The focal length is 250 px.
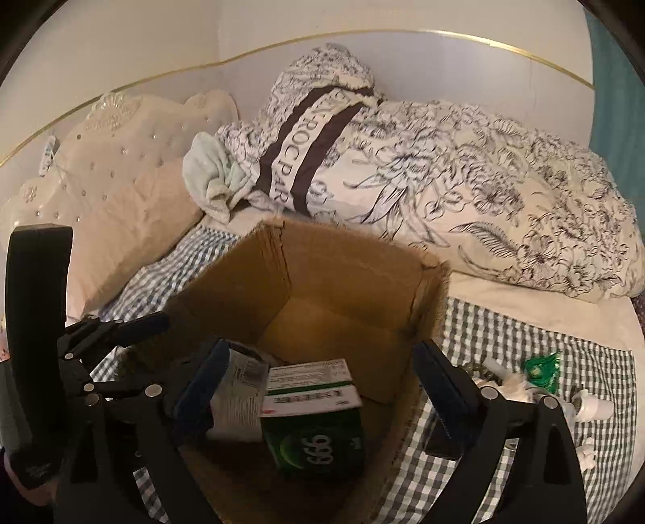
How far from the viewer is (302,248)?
31.4cm

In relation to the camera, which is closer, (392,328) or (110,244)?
(392,328)

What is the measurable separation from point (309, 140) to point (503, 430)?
0.484 m

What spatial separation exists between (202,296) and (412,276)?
0.738ft

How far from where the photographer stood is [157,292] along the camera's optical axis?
424 mm

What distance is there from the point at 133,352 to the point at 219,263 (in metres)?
0.133

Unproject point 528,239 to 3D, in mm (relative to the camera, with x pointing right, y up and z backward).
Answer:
(360, 55, -322)

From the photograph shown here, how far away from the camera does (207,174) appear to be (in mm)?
578

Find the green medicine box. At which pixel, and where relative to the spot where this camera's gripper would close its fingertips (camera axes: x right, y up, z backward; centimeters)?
[315, 419], offset (-0.6, -6.5, -2.0)

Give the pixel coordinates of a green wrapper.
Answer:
[542,369]

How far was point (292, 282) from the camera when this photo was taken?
0.373 meters

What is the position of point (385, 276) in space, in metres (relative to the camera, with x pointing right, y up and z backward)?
(0.071, -0.006, -0.273)

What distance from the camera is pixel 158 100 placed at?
88.0 cm

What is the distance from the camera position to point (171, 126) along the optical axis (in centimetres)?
99.0

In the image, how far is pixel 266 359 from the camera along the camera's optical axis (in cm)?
29.4

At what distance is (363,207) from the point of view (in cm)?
40.8

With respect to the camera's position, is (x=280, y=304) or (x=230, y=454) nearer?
(x=230, y=454)

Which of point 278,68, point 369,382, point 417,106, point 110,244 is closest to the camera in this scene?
point 369,382

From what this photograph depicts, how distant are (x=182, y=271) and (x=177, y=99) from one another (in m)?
1.262
